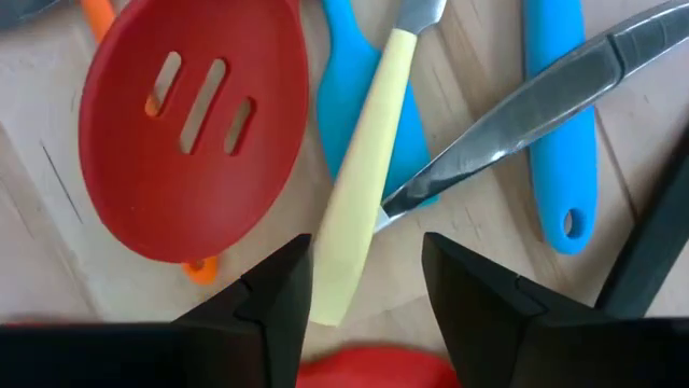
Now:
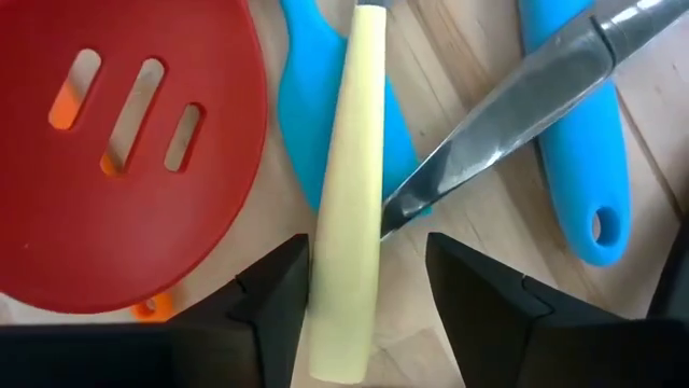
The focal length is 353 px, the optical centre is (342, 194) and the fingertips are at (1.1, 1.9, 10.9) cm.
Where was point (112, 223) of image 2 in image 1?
[186, 194]
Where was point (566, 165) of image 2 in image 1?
[549, 172]
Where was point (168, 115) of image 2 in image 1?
[228, 106]
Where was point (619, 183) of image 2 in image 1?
[589, 190]
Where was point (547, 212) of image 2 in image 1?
[530, 209]
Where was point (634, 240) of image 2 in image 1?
[596, 235]
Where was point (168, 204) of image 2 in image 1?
[225, 181]
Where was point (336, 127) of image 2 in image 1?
[358, 129]
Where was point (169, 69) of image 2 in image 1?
[231, 68]
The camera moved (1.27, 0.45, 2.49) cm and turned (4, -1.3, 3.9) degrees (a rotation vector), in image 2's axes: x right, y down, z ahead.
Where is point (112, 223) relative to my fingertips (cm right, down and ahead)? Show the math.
Same point in image 1: (186, 194)
Lens distortion: small
Without the rotation = (186, 194) rotated by (-4, 1.3, -3.9) degrees = (196, 229)
Parallax in x = 196 - 112 = 84 px
Pixels from centre = 196 - 342 = -146 px
Depth = (focal length * move right - pixels from centre * move ahead) / parallax = (353 * 1.27 - (-146) * 2.49) / 84 = (448.31 - (-363.54)) / 84 = 811.85 / 84 = 9.7 cm
Right of the camera = (x - centre x) * depth / focal length = (112 - 342) * 9.7 / 353 = -6.3 cm
Down from the camera = (y - centre y) * depth / focal length = (223 - 194) * 9.7 / 353 = 0.8 cm
Offset = (right, down, depth) - fingertips = (-6.3, 0.8, 9.7) - (1.1, 1.9, 10.9) = (-7.4, -1.1, -1.2) cm
Would the fingertips close on that exact spot? no
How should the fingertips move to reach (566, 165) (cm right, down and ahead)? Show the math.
Same point in image 1: (549, 172)
Lens distortion: small
Without the rotation = (549, 172) rotated by (-4, 1.3, -3.9) degrees = (558, 182)
Parallax in y = 182 - 165 = 17 px
Pixels from centre = 182 - 194 = -12 px
Depth = (focal length * move down - pixels from centre * move ahead) / parallax = (353 * 0.45 - (-12) * 2.49) / 17 = (158.85 - (-29.88)) / 17 = 188.73 / 17 = 11.1 cm
Right of the camera = (x - centre x) * depth / focal length = (566 - 342) * 11.1 / 353 = 7.0 cm
Down from the camera = (y - centre y) * depth / focal length = (165 - 194) * 11.1 / 353 = -0.9 cm
Offset = (right, down, depth) - fingertips = (7.0, -0.9, 11.1) - (1.1, 1.9, 10.9) = (5.9, -2.8, 0.2) cm
Would the fingertips close on that exact spot? no
